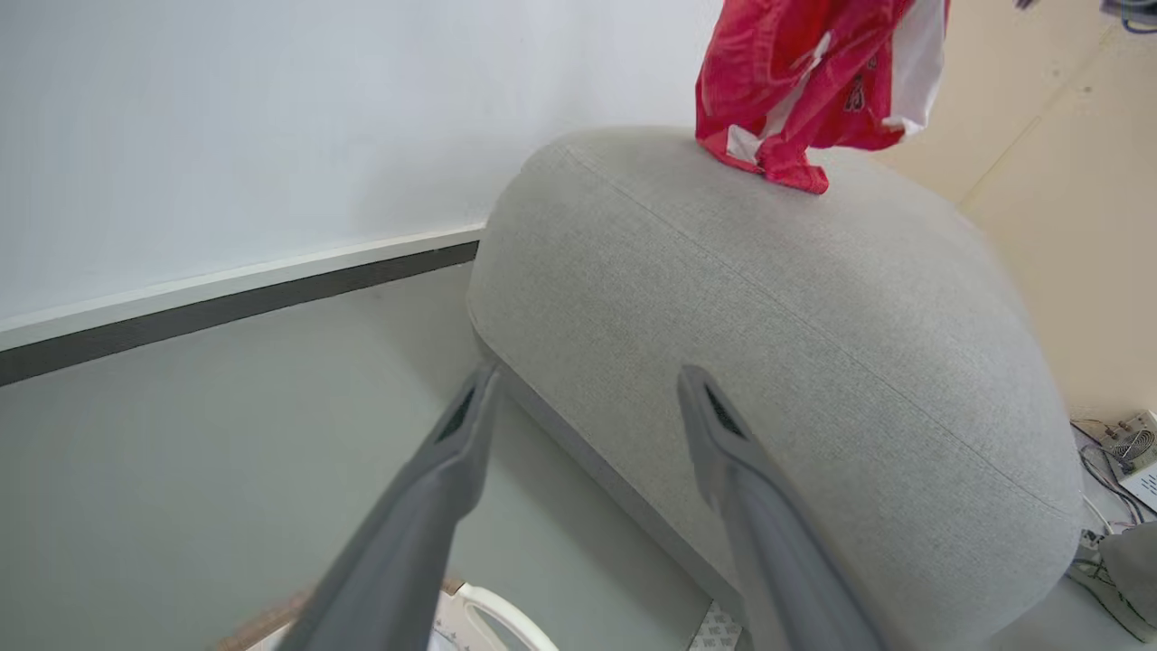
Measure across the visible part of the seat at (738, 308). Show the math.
Real size ≈ 50.9 cm
Edges: (566, 137), (1037, 603)
Apparent size = sqrt((1037 - 566)^2 + (603 - 137)^2) = 663 px
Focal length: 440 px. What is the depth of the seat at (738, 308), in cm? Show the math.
Distance = focal length * real size / apparent size = 440 * 50.9 / 663 = 33.8 cm
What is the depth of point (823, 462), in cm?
31.1
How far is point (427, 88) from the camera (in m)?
0.510
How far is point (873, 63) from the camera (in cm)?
34.9
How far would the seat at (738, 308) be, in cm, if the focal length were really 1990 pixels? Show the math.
Distance = focal length * real size / apparent size = 1990 * 50.9 / 663 = 152.8 cm
